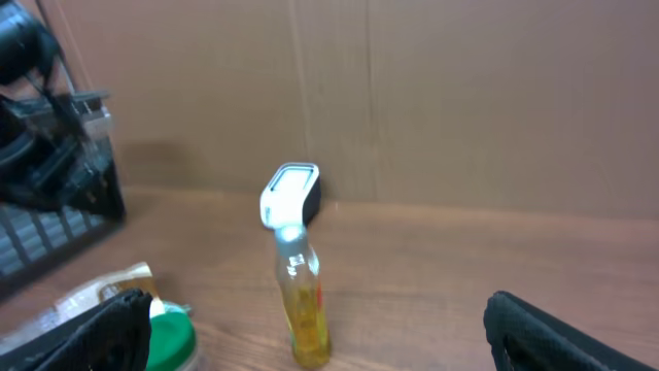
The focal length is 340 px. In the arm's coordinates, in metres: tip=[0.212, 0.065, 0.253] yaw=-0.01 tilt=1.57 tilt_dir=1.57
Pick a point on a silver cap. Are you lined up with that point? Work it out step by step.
Silver cap: at (291, 241)
Where the gripper would land if it went straight down: below the image
Gap right in the image ≈ -0.047 m
Gap up in the image ≈ 0.193 m
Image right, in the arm's axes = (cos(yaw), sin(yaw)) = (cos(-0.01), sin(-0.01)) = (1.000, -0.010)
Image up, in the arm's axes = (-sin(yaw), cos(yaw)) = (0.010, 1.000)
Move = gap right · image right + gap up · image up = -0.047 · (1.000, -0.010) + 0.193 · (0.010, 1.000) = (-0.045, 0.193) m
Target = tip + move = (0.212, 0.065) + (-0.045, 0.193) = (0.167, 0.258) m
Length of the move = √((-0.045)² + 0.193²) = 0.198 m
Lined up (within 0.02 m)? 0.198 ≥ 0.02, so no
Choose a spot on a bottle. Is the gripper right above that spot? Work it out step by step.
Bottle: at (299, 266)
Where the gripper would land if it went straight down: below the image
Gap right in the image ≈ -0.043 m
Gap up in the image ≈ 0.189 m
Image right, in the arm's axes = (cos(yaw), sin(yaw)) = (cos(-0.01), sin(-0.01)) = (1.000, -0.010)
Image up, in the arm's axes = (-sin(yaw), cos(yaw)) = (0.010, 1.000)
Move = gap right · image right + gap up · image up = -0.043 · (1.000, -0.010) + 0.189 · (0.010, 1.000) = (-0.041, 0.189) m
Target = tip + move = (0.212, 0.065) + (-0.041, 0.189) = (0.171, 0.254) m
Length of the move = √((-0.041)² + 0.189²) = 0.193 m
Lined up (within 0.02 m)? 0.193 ≥ 0.02, so no
